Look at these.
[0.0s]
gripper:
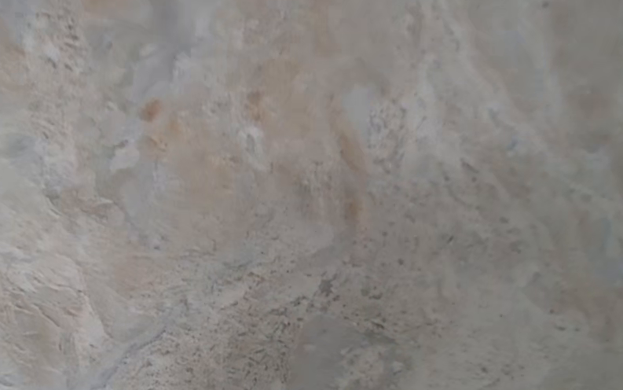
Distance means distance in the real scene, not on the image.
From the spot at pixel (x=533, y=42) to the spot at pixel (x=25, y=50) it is 4.9 inches.
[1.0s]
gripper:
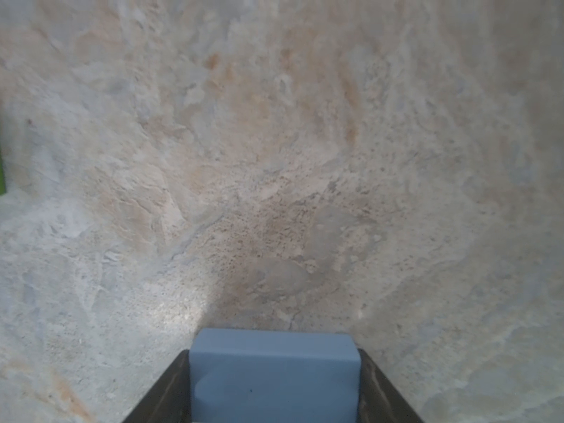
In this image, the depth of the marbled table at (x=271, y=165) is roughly 3.5 inches.
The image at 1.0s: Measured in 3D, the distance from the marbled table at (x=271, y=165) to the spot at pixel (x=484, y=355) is 4.4 inches.
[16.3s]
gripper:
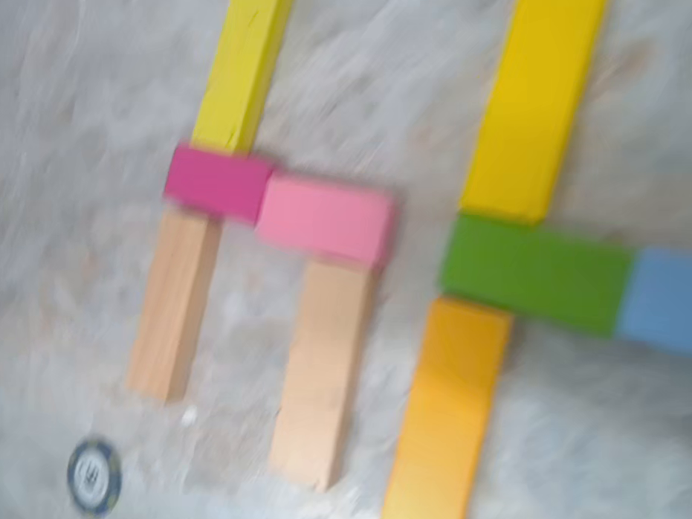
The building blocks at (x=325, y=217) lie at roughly 8.8 inches from the camera.
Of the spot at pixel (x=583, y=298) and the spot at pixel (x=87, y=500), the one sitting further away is the spot at pixel (x=87, y=500).
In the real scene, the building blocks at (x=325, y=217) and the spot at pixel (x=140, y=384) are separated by 5.0 inches, point to point.
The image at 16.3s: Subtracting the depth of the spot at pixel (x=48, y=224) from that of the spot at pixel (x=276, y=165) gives -2.7 inches.
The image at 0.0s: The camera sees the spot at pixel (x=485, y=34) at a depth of 5.4 inches.
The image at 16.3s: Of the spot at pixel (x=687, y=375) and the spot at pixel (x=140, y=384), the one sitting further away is the spot at pixel (x=140, y=384).
